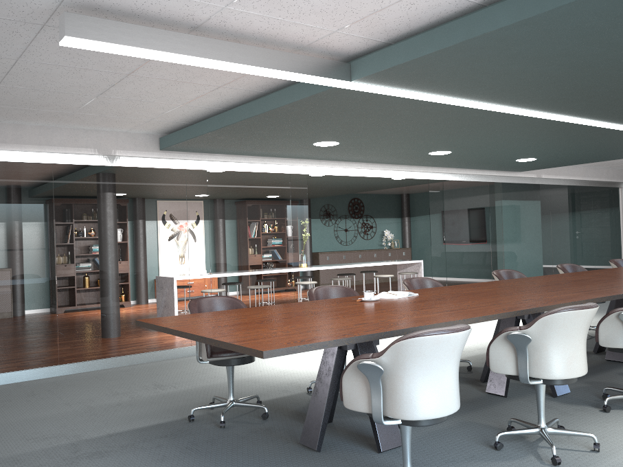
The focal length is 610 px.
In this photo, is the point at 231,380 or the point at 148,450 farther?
the point at 231,380

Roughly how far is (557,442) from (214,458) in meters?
1.81

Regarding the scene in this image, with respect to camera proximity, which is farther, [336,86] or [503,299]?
[503,299]

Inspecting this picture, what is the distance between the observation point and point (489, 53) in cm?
309

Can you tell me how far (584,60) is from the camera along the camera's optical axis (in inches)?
129

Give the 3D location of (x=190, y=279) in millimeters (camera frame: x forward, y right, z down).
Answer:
(6144, -1220, 461)

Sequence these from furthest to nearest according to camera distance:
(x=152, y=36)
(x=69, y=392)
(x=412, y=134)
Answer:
(x=412, y=134) → (x=69, y=392) → (x=152, y=36)

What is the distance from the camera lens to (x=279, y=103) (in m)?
4.16

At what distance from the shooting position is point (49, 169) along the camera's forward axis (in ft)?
17.7

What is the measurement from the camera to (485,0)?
2.79 meters

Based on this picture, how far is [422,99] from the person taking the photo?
4.02 metres

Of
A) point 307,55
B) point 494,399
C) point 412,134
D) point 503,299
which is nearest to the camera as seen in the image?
point 307,55

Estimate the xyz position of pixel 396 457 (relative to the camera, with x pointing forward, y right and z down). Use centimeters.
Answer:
(311, 43, 114)

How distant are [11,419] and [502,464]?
3.12 meters

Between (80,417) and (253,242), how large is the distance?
9.62 ft

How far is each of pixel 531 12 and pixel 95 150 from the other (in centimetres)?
414

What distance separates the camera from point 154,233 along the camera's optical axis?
19.5 feet

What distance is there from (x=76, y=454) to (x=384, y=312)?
186 cm

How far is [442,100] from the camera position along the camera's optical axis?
406 centimetres

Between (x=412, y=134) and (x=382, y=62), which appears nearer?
(x=382, y=62)

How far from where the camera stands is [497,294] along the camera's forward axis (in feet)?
13.5

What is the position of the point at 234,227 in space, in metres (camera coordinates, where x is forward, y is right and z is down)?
(6.46, -0.82, -0.06)

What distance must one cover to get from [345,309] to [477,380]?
1.68 m
